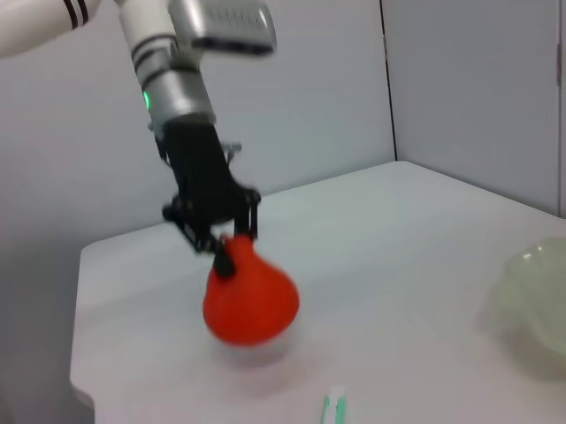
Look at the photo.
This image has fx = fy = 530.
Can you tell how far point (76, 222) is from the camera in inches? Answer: 33.9in
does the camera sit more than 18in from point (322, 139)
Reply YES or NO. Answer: YES
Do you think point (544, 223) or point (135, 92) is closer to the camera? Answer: point (544, 223)
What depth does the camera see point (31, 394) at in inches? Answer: 36.3in
